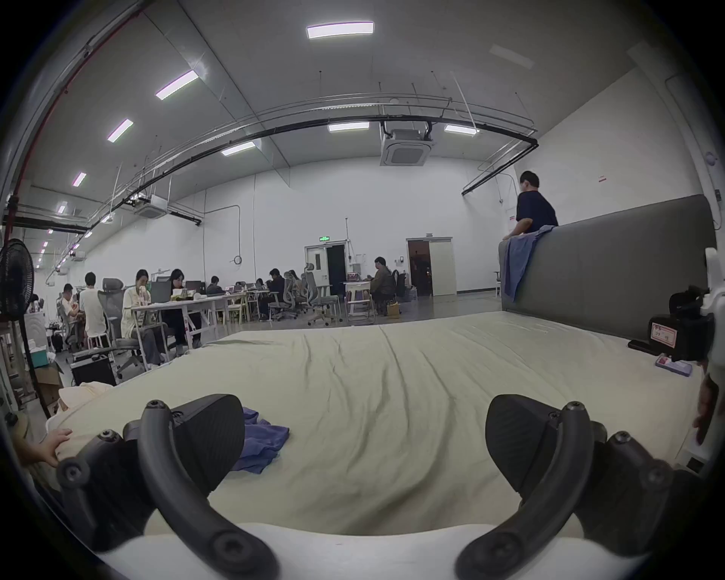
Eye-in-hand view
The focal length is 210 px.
Input: Estimate how far from the lens pixel (275, 247) is. Tell me briefly.
Output: Somewhere near 7.15m.
Input: Ranking pixel (213, 255) and pixel (483, 305) by distance from the camera, which comes out farther? Answer in a sentence.
Output: I think pixel (213, 255).
Input: Estimate the camera's range to pixel (412, 296). Tell me briefly.
Output: Somewhere near 6.36m.
Input: Compare pixel (273, 230) with pixel (369, 335): which one is closer to the camera? Answer in a sentence.
Output: Pixel (369, 335) is closest.
Input: What's the z-distance of pixel (373, 162) from the camera? Answer in a sentence.
Output: Its depth is about 7.00m.
Input: Measure how far pixel (483, 305) and pixel (273, 230) are from each other. Answer in a sentence.
Output: The distance is about 7.06m.
Input: Please compute the straight-line distance between pixel (275, 247) and pixel (373, 162). Tell me briefly.
Output: About 4.72m apart.
Input: dist pixel (412, 296) to pixel (213, 255)? Tell me briefly.
Output: ~7.56m
